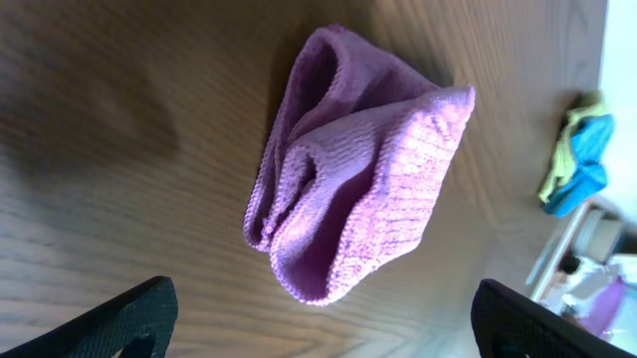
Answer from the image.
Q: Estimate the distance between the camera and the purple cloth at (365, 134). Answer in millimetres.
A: I'd say 130 mm.
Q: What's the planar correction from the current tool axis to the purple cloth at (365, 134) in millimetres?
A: Shift 19 mm to the right and 31 mm up.
